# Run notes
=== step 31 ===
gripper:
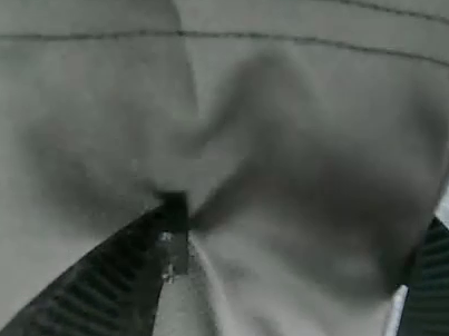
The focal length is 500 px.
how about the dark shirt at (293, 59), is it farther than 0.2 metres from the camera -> No.
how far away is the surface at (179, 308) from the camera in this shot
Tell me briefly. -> Roughly 0.132 metres.
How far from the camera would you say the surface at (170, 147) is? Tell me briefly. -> Maybe 0.115 metres.
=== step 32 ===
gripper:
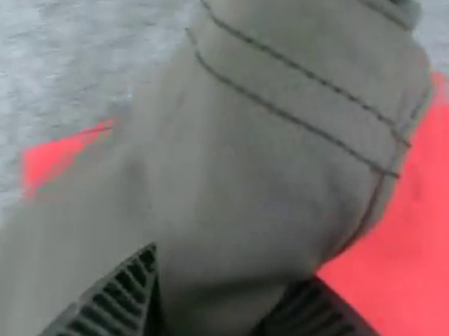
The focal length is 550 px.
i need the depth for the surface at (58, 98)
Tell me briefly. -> Approximately 0.295 metres.
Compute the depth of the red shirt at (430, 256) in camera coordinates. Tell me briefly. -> Looks like 0.223 metres.
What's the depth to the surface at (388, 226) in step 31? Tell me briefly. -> It's 0.117 metres away.
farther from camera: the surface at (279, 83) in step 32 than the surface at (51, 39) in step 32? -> No.
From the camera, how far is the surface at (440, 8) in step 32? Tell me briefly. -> Close to 0.269 metres.
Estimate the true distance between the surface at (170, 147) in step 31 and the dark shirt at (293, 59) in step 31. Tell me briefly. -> Roughly 0.035 metres in a straight line.
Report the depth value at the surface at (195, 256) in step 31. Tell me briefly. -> 0.126 metres or so.
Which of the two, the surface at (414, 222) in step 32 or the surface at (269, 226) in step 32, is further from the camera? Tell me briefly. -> The surface at (414, 222) in step 32 is farther.
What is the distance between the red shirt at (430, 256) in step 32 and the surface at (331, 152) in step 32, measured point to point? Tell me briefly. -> My estimate is 0.141 metres.
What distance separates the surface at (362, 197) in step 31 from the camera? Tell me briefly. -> Roughly 0.114 metres from the viewpoint.
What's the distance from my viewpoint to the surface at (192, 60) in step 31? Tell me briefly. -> That's 0.106 metres.
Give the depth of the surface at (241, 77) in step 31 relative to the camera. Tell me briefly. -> Somewhere near 0.105 metres.
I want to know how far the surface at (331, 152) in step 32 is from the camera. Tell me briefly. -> Close to 0.103 metres.
